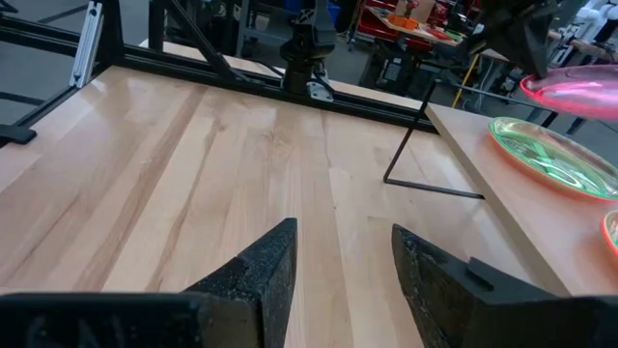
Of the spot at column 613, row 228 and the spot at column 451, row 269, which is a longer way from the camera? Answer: The spot at column 613, row 228
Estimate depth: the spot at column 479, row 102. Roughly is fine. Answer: 128 in
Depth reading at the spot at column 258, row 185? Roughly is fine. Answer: 17 in
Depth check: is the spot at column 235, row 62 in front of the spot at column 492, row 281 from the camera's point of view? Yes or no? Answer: No
